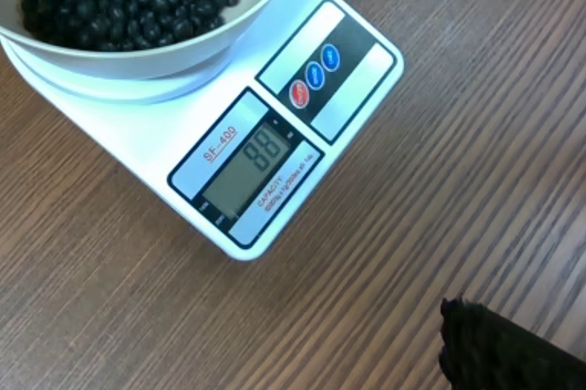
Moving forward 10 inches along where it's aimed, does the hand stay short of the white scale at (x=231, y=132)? nope
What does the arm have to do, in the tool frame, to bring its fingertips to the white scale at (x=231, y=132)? 0.2 inches right, 1.4 inches down and 6.6 inches forward
